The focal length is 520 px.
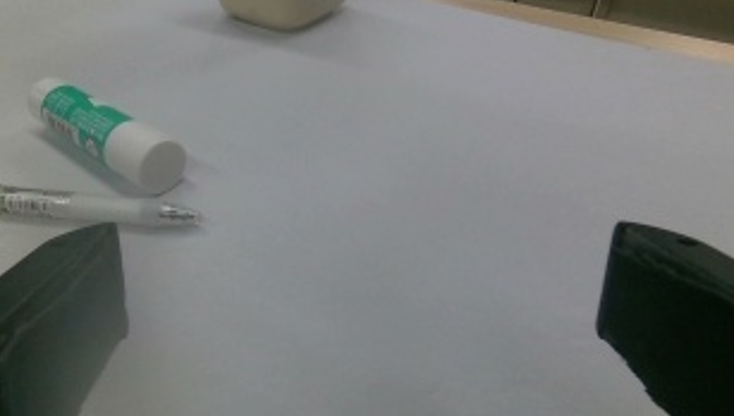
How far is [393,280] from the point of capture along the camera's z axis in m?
0.19

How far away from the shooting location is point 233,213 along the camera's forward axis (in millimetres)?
216

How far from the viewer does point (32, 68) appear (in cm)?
30.8

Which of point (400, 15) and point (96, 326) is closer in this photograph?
point (96, 326)

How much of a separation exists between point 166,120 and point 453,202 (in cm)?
15.5

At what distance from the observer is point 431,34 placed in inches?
14.62

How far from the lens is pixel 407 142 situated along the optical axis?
265mm

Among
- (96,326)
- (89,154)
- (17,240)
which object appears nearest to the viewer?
(96,326)

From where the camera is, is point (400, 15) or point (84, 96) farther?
point (400, 15)

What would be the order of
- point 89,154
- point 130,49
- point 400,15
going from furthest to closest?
point 400,15, point 130,49, point 89,154

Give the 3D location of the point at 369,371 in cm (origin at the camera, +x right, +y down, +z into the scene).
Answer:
(0.0, 5.1, 16.3)

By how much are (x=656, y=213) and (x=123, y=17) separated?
369 mm

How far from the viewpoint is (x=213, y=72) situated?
312 mm

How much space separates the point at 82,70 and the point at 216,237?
186mm

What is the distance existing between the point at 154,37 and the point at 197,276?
0.23 metres

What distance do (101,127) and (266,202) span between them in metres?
0.08

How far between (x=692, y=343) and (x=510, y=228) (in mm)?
142

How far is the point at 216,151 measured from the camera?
24.9 centimetres

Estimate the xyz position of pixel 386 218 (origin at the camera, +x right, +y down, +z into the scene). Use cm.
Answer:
(0.7, 0.4, 21.9)

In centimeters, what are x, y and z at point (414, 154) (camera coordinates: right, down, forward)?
(2.3, -2.6, 25.7)

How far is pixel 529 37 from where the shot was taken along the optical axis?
1.234 feet

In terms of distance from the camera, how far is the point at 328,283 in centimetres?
19.0

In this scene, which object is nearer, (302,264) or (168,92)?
(302,264)
